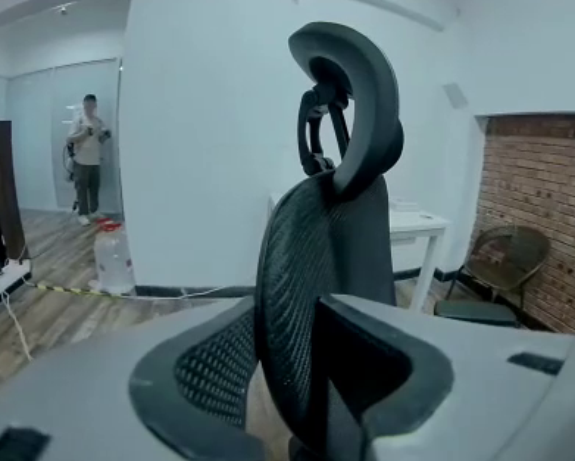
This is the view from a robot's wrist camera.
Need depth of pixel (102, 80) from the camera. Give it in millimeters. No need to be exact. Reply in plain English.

2141 mm, roughly.

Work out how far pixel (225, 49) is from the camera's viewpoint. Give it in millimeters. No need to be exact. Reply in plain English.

973 mm.

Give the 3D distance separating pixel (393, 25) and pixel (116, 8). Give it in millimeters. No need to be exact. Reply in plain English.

I get 3711 mm.

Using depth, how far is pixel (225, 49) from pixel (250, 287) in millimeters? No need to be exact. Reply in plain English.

~1550 mm

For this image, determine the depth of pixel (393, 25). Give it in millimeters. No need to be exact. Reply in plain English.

About 1063 mm.

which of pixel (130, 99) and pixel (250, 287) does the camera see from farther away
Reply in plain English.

Pixel (250, 287), I'd say.

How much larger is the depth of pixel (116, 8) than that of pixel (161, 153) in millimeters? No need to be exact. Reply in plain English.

About 559 mm further away.

